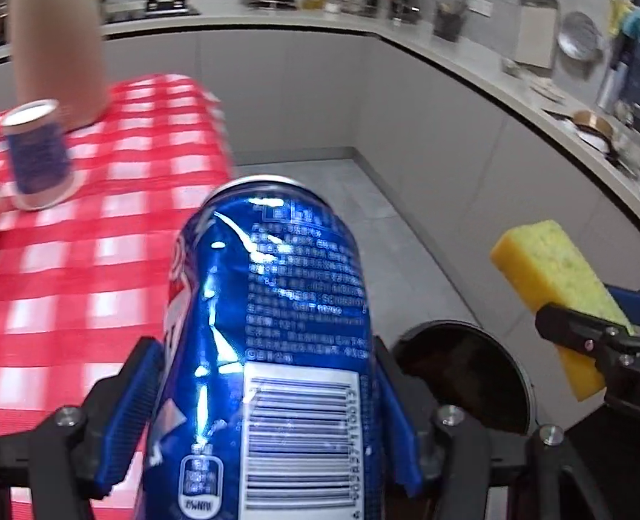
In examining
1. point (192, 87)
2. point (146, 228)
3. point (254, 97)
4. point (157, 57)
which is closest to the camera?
point (146, 228)

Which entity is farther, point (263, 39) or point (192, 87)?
point (263, 39)

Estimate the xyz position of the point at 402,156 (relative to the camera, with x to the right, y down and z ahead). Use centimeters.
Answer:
(40.3, -48.1, 168.1)

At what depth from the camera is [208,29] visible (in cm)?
133.2

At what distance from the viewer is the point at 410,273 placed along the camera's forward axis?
1562 mm

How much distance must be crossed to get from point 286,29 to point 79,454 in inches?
70.32

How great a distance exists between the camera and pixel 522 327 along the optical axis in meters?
1.185

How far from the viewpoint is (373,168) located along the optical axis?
1943mm

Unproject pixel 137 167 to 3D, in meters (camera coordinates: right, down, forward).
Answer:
(-0.176, -0.091, 0.323)

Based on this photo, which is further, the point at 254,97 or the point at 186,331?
the point at 254,97

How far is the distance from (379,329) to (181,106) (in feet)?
3.524

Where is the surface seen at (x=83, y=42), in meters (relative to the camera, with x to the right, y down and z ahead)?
(-0.262, -0.255, 0.308)

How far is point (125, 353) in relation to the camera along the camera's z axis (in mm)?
192

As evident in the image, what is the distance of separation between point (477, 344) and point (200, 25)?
5.160 ft

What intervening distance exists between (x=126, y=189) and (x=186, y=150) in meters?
0.087

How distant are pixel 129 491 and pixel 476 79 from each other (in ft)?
4.665

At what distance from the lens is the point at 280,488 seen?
0.064 metres

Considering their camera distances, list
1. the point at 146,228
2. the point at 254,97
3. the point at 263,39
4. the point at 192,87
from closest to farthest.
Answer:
the point at 146,228, the point at 192,87, the point at 263,39, the point at 254,97

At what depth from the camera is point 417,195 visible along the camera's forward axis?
1649 millimetres

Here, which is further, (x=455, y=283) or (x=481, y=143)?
(x=455, y=283)

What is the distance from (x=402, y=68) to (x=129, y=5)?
1432 mm

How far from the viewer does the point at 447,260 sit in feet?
5.082

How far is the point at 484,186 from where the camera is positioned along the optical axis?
1.262m
